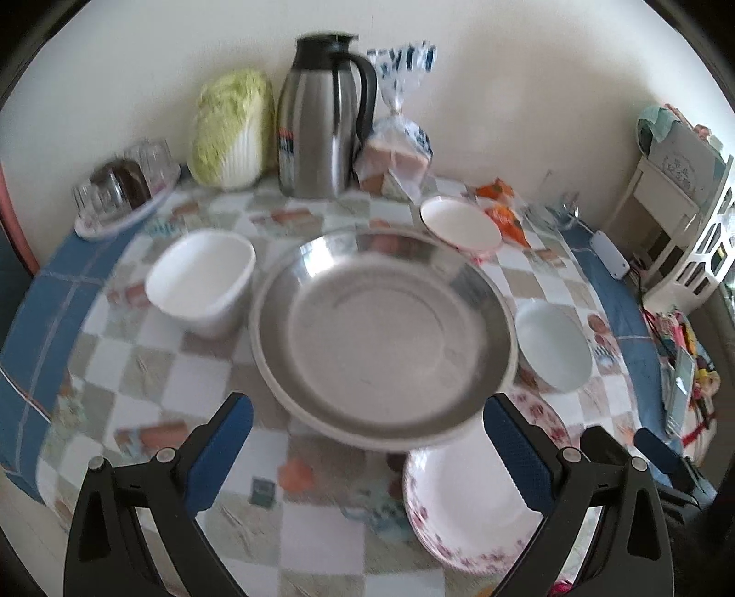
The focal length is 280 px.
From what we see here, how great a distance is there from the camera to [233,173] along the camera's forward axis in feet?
1.23

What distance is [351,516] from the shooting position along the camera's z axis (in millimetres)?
186

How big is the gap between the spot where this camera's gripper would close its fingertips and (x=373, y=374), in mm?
111

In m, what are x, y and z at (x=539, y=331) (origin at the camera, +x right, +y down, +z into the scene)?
(0.205, 0.019, 0.288)

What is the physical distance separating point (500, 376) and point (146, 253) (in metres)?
0.47

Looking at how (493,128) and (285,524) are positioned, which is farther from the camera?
(493,128)

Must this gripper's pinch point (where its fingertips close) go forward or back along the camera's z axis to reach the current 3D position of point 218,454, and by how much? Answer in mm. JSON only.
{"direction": "back", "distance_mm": 57}

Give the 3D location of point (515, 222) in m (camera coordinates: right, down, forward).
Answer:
(0.250, -0.157, 0.407)

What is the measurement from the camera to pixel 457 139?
473 mm

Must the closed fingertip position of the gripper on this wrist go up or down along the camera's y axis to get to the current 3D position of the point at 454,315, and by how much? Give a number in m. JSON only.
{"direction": "up", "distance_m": 0.035}

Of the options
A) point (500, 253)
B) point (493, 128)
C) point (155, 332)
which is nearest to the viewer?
point (155, 332)

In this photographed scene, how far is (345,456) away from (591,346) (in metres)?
0.38

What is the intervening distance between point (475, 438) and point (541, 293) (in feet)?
0.85

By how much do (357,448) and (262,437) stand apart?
0.08 m

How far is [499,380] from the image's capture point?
207 mm

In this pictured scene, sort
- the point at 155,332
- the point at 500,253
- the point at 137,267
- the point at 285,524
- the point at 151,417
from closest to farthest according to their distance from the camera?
the point at 285,524 → the point at 151,417 → the point at 155,332 → the point at 137,267 → the point at 500,253

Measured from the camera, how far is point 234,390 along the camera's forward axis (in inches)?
9.27

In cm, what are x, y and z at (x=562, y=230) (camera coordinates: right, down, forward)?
(40.2, -17.5, 45.7)

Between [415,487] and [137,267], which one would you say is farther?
[137,267]

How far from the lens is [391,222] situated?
0.41 metres

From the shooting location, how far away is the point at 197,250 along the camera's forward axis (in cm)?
26.9

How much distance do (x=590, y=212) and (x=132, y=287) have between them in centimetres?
101.0

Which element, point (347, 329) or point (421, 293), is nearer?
point (347, 329)

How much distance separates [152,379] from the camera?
22.4 centimetres

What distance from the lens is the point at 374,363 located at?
9.68 inches

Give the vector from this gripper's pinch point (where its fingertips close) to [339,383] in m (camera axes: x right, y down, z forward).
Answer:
(-0.022, 0.022, 0.100)

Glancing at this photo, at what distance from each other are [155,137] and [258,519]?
0.74 meters
